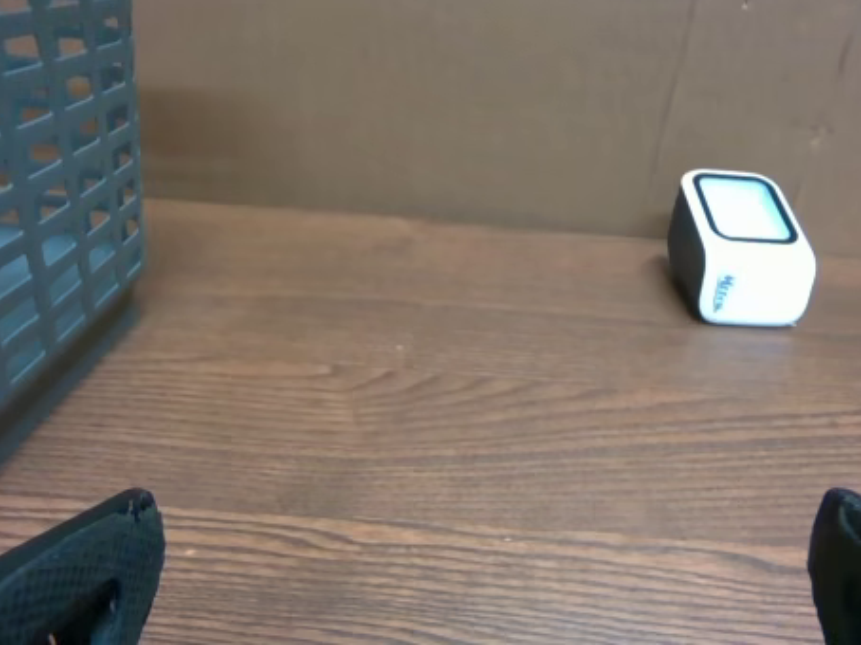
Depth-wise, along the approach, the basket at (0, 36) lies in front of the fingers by 20.0 cm.
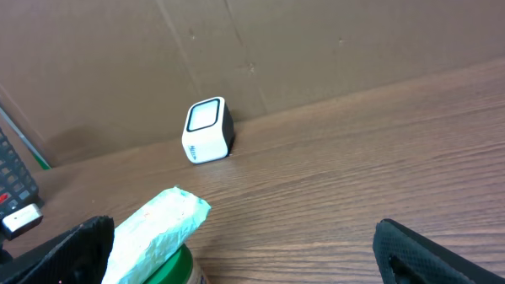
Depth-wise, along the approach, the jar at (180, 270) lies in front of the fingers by 9.0 cm.
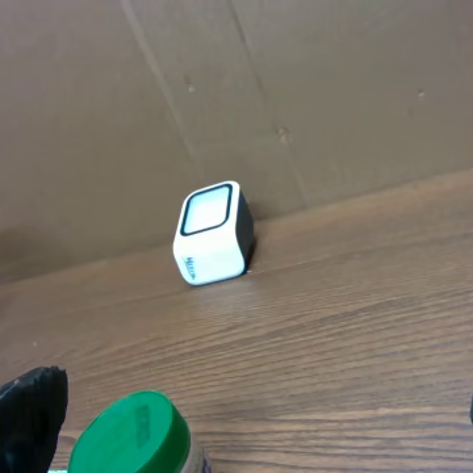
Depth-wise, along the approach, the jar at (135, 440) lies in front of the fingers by 9.6 cm.
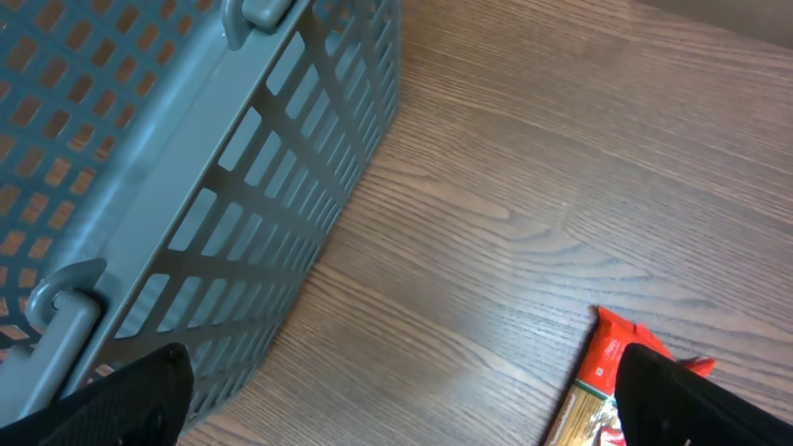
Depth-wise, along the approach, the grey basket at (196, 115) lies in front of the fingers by 4.9 cm.
